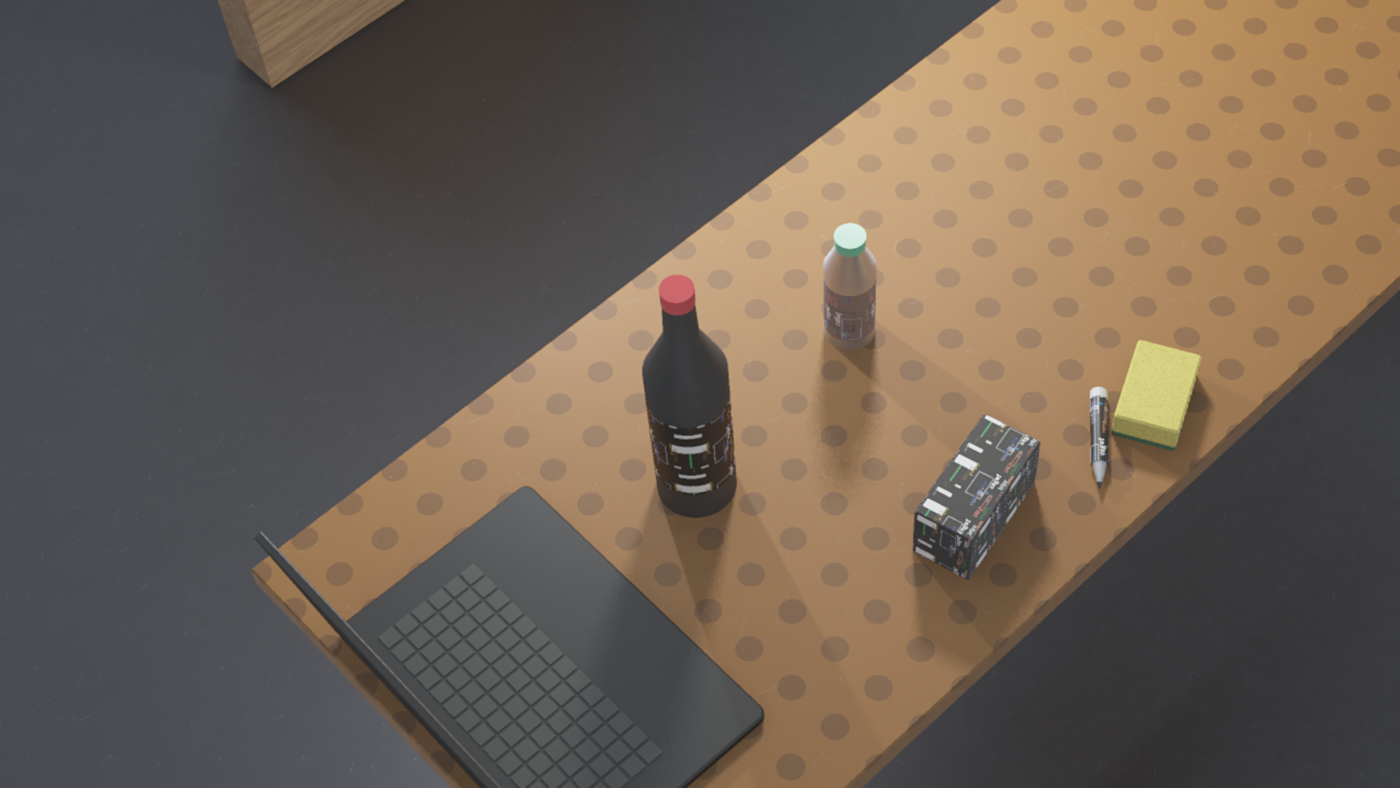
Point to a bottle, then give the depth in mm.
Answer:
(689, 409), 1821 mm

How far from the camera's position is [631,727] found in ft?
6.02

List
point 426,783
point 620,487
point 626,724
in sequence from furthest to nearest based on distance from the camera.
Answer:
point 426,783 > point 620,487 > point 626,724

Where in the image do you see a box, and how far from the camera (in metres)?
(975, 496), 1.882 metres

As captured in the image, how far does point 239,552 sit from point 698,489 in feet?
3.56

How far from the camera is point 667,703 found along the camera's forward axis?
72.64 inches

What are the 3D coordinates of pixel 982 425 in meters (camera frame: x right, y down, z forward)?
(0.259, 0.029, 1.926)

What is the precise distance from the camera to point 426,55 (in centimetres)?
332.7

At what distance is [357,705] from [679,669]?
92.2cm

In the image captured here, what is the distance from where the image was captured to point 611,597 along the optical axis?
1.91 m

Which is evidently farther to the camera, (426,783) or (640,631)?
(426,783)

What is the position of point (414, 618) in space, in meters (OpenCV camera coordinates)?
(-0.260, 0.204, 1.908)

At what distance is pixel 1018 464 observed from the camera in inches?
74.77

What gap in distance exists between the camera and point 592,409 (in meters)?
2.04

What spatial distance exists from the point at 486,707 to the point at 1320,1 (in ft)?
3.97

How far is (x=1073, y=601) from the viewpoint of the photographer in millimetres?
2701

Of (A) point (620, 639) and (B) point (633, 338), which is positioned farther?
(B) point (633, 338)

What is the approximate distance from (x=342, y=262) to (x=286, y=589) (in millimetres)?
1213

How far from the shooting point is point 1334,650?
264.0 cm
